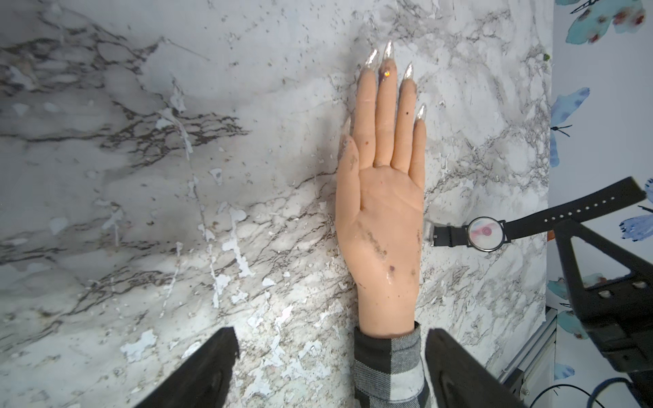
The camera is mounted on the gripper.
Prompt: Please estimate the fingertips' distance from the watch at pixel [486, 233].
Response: Roughly 20.7 cm.

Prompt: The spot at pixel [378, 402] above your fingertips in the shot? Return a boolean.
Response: False.

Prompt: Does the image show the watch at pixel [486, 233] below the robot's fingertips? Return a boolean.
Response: False.

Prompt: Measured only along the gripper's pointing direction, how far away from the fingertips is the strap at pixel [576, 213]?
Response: Something like 11.2 cm.

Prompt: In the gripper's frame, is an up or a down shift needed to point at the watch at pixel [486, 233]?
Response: It's down.

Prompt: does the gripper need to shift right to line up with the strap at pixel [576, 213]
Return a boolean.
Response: True

